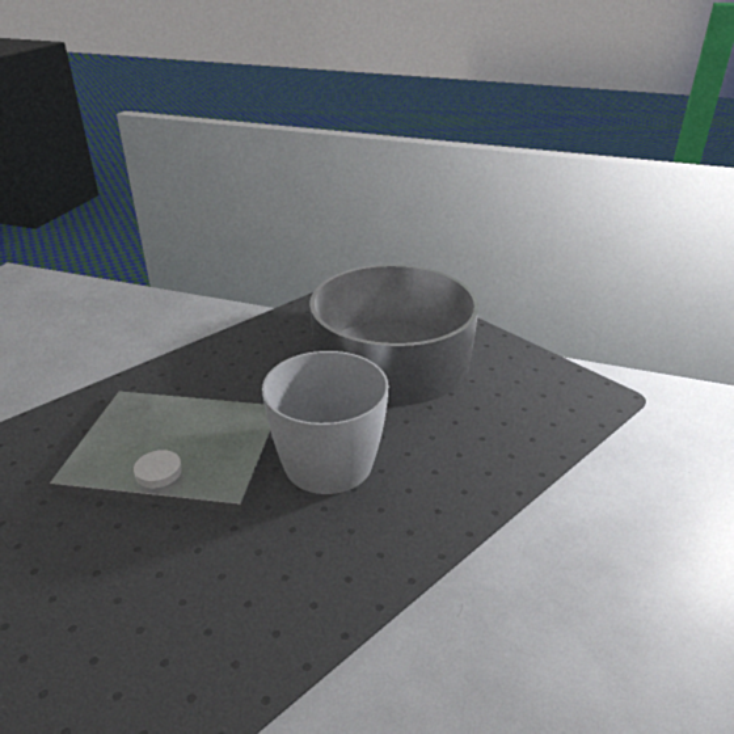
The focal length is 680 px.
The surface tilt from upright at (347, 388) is 8 degrees.
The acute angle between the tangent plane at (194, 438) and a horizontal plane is 0 degrees.
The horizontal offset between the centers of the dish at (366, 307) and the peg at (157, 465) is 242 mm.
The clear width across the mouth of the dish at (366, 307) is 142 mm.
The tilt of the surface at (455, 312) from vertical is 3 degrees.
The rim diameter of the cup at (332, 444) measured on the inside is 86 mm.
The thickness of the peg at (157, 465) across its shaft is 33 mm.
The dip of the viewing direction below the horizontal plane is 34 degrees.
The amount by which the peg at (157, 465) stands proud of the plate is 7 mm.
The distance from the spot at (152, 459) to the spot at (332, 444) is 142 mm.
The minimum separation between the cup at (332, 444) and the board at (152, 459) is 14 mm.
